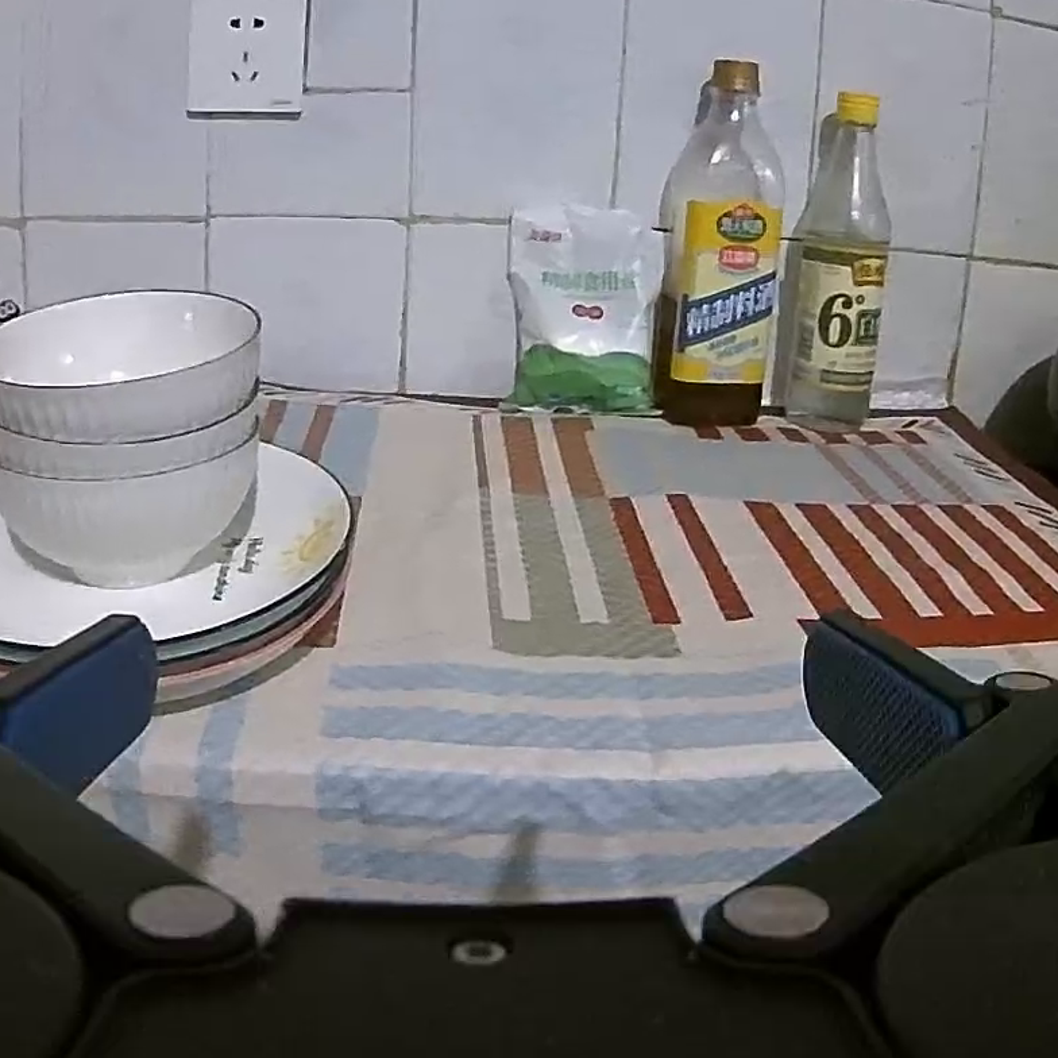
Distance of the white ribbed bowl near (104,529) from the lens? Round it. -> about 36 centimetres
Give me the depth of the wall socket near (247,35). Round it. -> about 69 centimetres
Could you tell me how long the yellow label near (728,248) is in the real world? Round it. -> about 13 centimetres
Measure the white ribbed bowl near (104,529) to the yellow label near (728,248), straight line. Round it. -> about 48 centimetres
camera to the yellow label near (728,248) distance pls
Round it. -> about 68 centimetres
